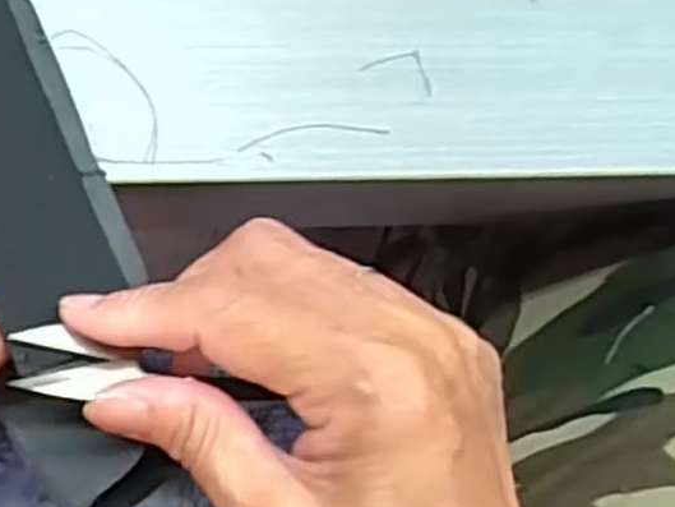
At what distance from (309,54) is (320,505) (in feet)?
0.530

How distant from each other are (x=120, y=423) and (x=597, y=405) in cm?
22.3

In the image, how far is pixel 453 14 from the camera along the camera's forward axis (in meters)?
0.341

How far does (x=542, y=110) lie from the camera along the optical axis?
344mm

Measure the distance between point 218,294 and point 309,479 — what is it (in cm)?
4.7

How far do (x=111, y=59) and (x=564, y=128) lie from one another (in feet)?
0.507

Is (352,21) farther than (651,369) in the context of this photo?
No

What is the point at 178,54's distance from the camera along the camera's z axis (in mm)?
314

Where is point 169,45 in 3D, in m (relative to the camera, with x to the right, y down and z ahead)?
(-0.055, -0.069, 0.314)

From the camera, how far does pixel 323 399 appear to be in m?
0.216

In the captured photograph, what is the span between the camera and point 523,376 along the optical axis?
42.3 cm

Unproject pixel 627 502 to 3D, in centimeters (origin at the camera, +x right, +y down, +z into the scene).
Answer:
(10.1, 8.9, 37.9)

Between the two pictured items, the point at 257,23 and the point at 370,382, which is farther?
the point at 257,23

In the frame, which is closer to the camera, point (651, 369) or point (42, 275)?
point (42, 275)

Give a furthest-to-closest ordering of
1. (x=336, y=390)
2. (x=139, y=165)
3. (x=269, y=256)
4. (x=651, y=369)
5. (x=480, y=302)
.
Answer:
(x=480, y=302) > (x=651, y=369) > (x=139, y=165) > (x=269, y=256) > (x=336, y=390)

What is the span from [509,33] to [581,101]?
1.31 inches

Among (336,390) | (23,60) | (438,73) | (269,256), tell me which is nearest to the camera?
(336,390)

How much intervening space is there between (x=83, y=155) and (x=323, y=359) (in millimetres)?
104

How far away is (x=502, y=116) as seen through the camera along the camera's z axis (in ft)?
1.112

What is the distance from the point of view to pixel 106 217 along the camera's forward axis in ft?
0.878

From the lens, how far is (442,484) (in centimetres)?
22.0

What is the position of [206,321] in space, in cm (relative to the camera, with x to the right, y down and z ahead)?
(-3.0, 1.5, 22.0)

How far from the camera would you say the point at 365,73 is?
33.1cm
